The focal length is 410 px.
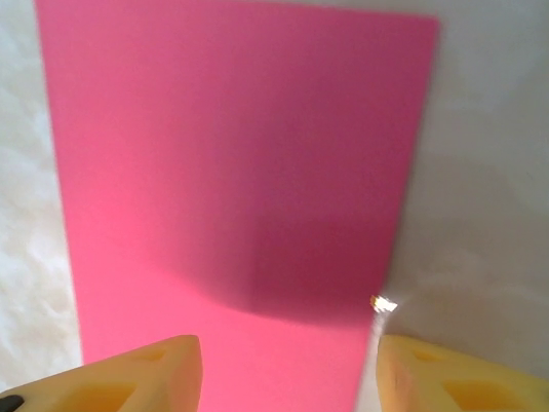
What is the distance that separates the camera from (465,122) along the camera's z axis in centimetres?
7.1

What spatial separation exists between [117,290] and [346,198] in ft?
0.261

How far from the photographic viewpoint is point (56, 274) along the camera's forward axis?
0.135 meters

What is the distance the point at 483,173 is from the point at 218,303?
0.239ft

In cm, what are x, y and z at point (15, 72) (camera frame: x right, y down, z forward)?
(-7.1, -3.7, 11.2)

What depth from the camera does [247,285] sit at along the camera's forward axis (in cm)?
10.3

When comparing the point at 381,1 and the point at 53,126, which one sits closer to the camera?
the point at 381,1

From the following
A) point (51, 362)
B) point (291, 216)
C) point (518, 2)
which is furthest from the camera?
point (51, 362)

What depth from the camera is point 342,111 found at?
7.9 cm

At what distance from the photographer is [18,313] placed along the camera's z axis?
0.153 meters

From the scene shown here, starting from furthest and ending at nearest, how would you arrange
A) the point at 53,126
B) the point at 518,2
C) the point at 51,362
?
the point at 51,362, the point at 53,126, the point at 518,2

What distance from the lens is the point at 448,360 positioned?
0.075 m

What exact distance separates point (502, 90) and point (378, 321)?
54 millimetres

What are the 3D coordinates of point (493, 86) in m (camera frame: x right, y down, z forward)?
(0.038, -0.020, 0.067)

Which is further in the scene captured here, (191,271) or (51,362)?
(51,362)

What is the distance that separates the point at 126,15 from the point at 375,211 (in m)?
0.071

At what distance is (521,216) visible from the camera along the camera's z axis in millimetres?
72

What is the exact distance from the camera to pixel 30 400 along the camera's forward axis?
6.5 centimetres

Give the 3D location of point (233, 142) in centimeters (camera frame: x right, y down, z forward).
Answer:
(-0.9, -1.4, 9.2)

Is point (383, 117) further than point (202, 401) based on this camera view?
No

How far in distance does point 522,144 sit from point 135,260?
10.0 cm

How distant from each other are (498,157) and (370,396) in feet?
0.212

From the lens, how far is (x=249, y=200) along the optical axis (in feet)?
0.311
